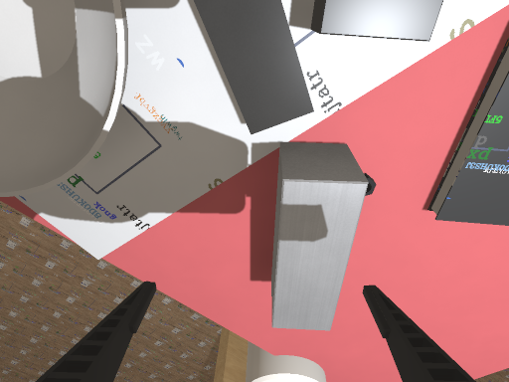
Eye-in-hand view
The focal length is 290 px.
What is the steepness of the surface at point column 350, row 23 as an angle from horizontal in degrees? 0
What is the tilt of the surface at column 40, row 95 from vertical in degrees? 53
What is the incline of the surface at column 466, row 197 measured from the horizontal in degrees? 0
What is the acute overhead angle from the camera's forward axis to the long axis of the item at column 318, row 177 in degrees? 4
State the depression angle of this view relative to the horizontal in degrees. 58
